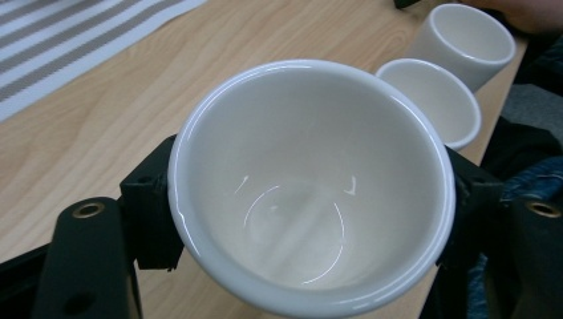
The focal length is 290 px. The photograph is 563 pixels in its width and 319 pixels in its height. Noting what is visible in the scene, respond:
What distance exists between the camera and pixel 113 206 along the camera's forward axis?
0.072 metres

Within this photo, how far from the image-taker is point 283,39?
10.56 inches

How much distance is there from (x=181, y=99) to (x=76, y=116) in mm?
71

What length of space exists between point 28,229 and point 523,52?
1.526 feet

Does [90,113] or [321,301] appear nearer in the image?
[321,301]

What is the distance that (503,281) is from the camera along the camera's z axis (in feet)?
0.228

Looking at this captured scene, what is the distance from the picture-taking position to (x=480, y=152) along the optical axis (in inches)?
9.44

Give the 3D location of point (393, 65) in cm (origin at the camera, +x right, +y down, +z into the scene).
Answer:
(6.6, -5.5, 16.8)

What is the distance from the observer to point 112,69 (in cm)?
22.2

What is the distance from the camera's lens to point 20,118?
0.630ft

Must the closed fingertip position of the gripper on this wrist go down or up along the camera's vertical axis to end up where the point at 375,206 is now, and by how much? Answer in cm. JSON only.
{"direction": "down", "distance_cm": 2.1}

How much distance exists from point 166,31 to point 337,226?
0.766 feet

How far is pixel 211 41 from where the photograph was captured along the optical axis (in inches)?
9.95

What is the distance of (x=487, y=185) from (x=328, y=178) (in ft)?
0.169

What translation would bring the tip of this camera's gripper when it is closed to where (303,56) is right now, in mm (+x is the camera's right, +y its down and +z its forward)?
(15, -89, 154)

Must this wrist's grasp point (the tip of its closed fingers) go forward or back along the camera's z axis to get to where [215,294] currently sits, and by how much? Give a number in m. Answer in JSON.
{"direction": "forward", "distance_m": 0.053}

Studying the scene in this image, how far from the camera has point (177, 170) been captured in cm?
7.8

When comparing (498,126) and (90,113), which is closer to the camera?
(90,113)

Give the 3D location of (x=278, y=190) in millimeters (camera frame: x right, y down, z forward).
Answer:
(-1, 12, 114)

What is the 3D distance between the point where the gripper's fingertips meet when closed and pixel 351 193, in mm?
27

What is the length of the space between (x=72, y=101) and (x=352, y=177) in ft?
0.677

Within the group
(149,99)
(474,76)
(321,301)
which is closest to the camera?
(321,301)

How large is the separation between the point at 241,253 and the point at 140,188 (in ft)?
0.142

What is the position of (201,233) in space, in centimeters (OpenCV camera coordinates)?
(-2.0, 1.8, 7.1)

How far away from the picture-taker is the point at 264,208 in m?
0.110

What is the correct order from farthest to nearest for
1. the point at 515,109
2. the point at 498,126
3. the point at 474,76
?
1. the point at 515,109
2. the point at 498,126
3. the point at 474,76

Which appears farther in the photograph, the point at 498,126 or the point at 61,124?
the point at 498,126
